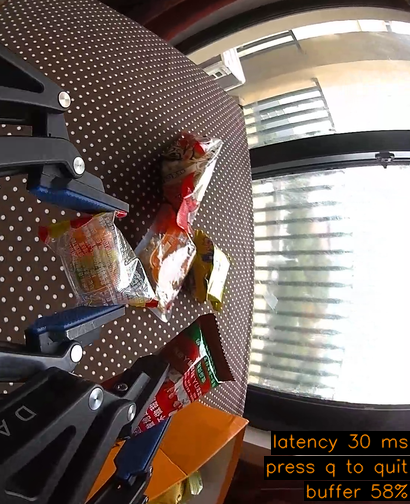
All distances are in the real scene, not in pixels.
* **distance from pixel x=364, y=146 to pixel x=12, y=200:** 69.2 cm
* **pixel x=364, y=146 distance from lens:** 44.6 cm
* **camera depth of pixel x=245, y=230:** 47.9 cm
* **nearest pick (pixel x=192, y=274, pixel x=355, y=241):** pixel x=192, y=274
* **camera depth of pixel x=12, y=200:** 13.9 cm
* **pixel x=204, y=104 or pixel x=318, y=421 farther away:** pixel x=318, y=421
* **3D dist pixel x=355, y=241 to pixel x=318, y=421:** 53.6 cm
